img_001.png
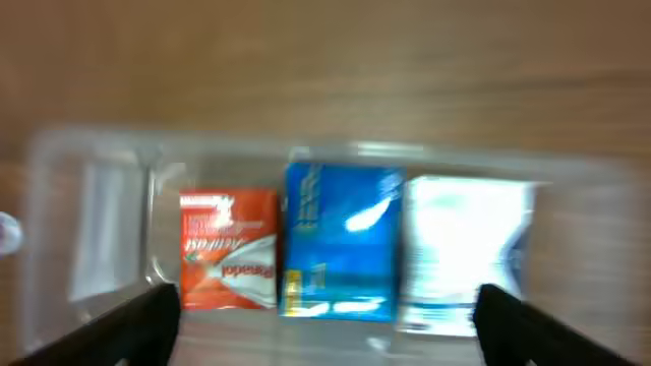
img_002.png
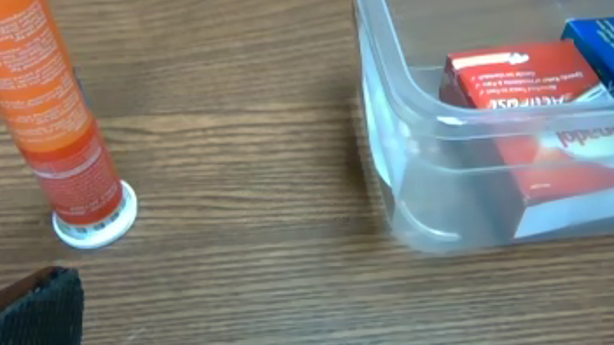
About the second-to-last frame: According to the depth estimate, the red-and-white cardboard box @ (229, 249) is 23.2 centimetres from the camera.
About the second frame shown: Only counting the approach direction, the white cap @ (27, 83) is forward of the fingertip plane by 8.6 centimetres.
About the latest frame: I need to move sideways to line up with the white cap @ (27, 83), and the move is 9.9 centimetres to the left.
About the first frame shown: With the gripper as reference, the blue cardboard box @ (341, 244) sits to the right.
